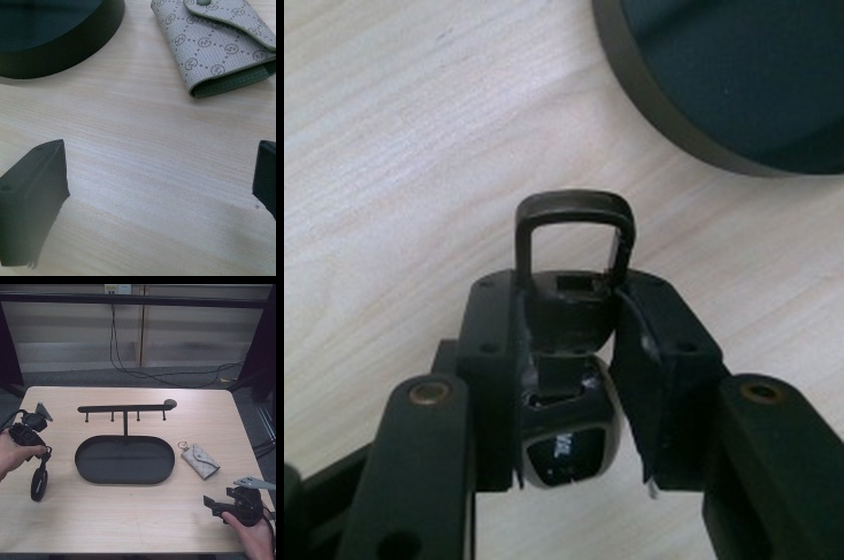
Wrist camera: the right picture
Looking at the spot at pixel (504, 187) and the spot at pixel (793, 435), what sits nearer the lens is the spot at pixel (793, 435).
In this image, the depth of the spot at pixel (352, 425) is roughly 195 mm.
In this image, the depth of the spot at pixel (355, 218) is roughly 183 mm.
